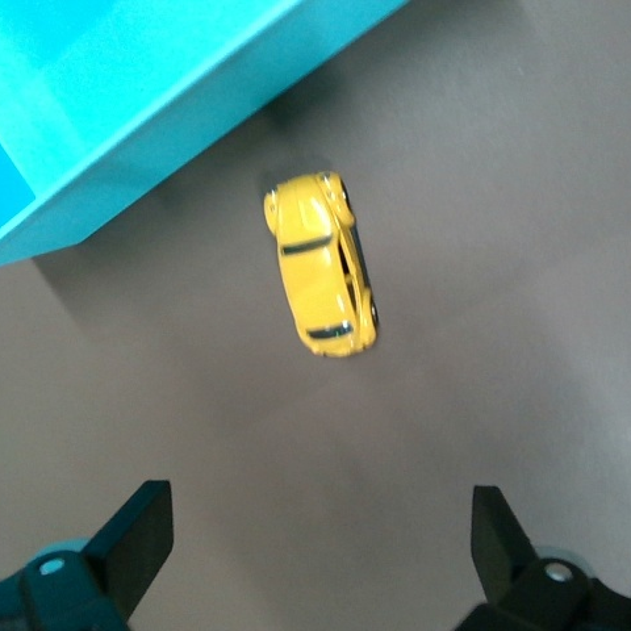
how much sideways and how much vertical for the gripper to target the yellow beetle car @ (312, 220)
1.3cm left / 10.7cm up
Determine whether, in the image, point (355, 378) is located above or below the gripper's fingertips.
above
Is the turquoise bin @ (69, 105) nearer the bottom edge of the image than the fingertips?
no
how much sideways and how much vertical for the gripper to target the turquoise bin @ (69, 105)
16.6cm left / 18.1cm up
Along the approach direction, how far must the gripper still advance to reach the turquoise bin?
~16.3cm
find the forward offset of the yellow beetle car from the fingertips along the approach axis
~12.3cm
